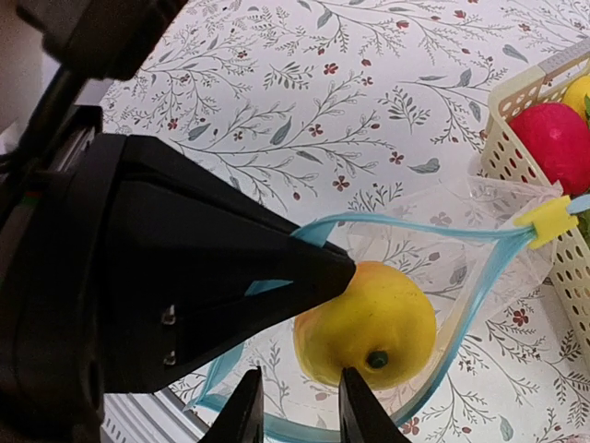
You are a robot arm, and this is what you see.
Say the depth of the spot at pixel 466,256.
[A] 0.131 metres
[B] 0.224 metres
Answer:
[B]
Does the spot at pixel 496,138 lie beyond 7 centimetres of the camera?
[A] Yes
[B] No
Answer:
[A]
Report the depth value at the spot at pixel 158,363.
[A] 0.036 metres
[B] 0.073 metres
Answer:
[B]
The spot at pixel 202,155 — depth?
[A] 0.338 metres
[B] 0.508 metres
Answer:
[A]
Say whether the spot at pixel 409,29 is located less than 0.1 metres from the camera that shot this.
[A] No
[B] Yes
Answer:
[A]
